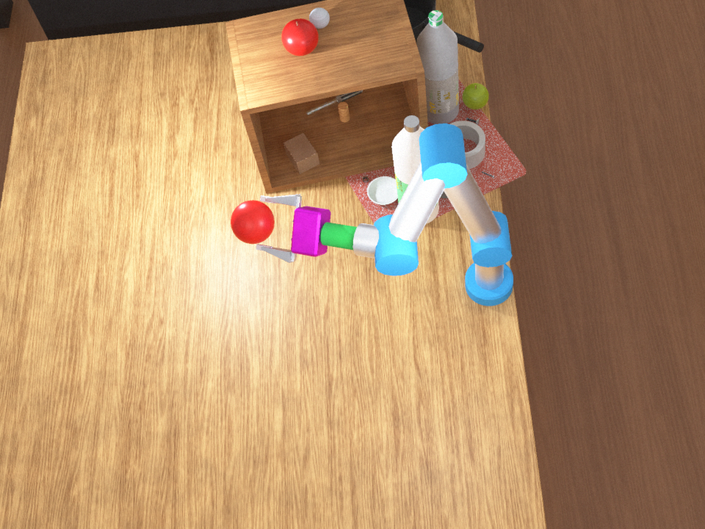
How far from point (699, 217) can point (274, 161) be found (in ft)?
4.332

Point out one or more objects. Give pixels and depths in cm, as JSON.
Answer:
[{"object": "cylinder", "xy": [344, 112], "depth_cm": 237.3}, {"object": "box", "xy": [301, 153], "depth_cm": 232.0}]

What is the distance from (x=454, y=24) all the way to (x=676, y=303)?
99.0cm

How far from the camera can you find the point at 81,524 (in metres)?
2.005

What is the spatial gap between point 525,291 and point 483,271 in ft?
2.837

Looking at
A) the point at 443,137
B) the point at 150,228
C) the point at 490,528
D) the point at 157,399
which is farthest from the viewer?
the point at 150,228

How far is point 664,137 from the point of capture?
3.114 meters

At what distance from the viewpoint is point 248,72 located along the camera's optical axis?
7.016 feet

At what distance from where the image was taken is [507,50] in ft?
10.979

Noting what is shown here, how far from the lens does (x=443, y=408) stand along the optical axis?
80.56 inches

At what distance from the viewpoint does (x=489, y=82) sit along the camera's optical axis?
328.8 cm

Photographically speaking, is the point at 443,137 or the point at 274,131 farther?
the point at 274,131

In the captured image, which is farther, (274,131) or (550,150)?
(550,150)

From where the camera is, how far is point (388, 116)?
94.56 inches

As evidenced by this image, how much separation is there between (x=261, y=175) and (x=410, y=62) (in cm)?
42.6

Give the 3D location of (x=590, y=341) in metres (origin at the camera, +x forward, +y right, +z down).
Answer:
(2.806, 0.646, 0.209)

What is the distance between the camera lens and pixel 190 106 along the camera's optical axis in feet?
8.211

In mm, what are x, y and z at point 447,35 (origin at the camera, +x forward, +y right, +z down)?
(2180, 201, -483)
